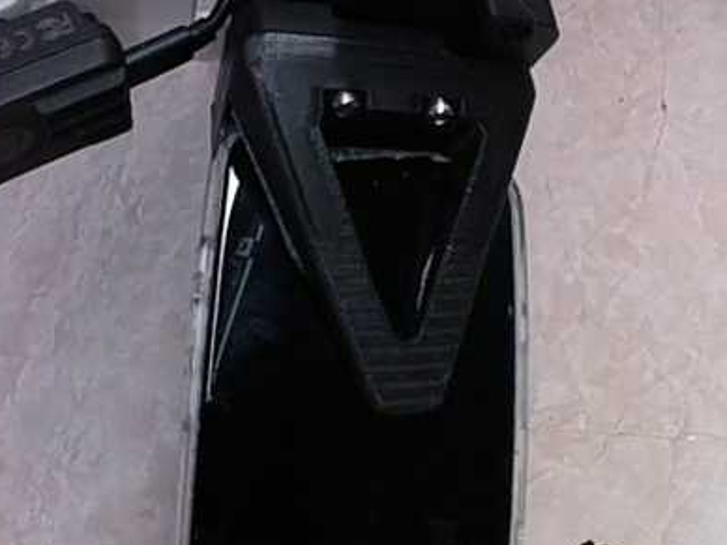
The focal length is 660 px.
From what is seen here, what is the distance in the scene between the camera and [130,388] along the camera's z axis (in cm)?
36.6

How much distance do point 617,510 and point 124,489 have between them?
0.25m

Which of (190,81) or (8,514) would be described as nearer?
(8,514)

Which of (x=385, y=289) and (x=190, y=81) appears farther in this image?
(x=190, y=81)

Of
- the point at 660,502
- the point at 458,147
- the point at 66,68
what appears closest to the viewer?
the point at 66,68

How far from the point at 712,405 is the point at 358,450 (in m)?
0.20

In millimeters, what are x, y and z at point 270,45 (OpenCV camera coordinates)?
(-18, -45, 126)

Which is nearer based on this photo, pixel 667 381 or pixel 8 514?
pixel 667 381

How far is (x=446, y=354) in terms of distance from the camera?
0.13 meters

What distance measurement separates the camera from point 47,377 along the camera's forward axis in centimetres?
39.4

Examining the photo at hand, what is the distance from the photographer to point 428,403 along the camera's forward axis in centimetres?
13.2

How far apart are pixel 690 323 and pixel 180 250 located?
29.7cm

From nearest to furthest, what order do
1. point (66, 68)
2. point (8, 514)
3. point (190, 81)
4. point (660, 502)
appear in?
point (66, 68) < point (660, 502) < point (8, 514) < point (190, 81)

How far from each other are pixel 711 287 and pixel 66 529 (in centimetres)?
36.0

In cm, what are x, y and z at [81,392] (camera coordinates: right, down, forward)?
(-17.2, 7.5, 37.7)

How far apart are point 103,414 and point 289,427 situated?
10.82 inches

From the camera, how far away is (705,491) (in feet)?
0.79

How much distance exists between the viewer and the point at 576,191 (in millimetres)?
333

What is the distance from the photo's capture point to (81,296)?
0.42m

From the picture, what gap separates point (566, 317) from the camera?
0.30 m

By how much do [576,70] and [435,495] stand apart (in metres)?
0.31

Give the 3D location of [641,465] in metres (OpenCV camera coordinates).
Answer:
(0.119, 0.080, 0.255)

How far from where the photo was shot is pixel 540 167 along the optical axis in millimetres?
347
